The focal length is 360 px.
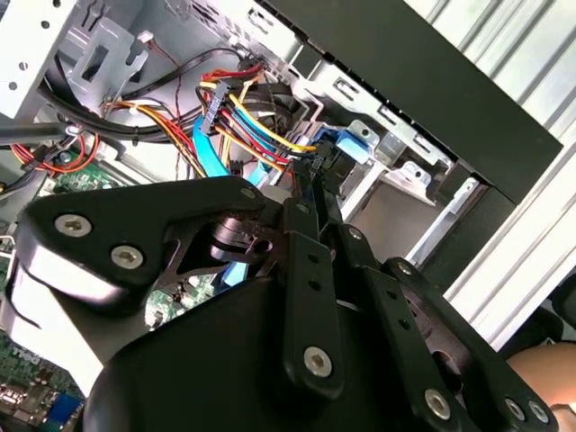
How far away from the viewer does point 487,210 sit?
0.587 feet

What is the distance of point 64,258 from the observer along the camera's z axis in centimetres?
6.2

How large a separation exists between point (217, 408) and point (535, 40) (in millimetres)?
415

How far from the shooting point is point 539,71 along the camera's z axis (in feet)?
1.110

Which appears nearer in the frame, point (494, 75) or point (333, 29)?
point (333, 29)

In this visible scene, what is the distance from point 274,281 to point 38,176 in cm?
30.8

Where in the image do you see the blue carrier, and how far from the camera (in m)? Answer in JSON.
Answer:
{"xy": [350, 145], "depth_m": 0.176}

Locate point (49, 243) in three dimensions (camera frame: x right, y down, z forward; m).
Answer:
(-0.042, 0.005, 0.063)

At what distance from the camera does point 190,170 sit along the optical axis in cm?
30.9

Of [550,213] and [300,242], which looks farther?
[550,213]

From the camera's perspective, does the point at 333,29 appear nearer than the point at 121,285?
No

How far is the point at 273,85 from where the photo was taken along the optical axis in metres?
0.267

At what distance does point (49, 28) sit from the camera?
0.500 feet

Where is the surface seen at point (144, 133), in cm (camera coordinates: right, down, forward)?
(-10.7, -6.1, 26.7)

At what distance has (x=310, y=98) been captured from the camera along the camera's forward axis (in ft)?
0.753

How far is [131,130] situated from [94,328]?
0.752ft

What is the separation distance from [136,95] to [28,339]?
0.279 metres

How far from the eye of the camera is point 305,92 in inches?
8.84
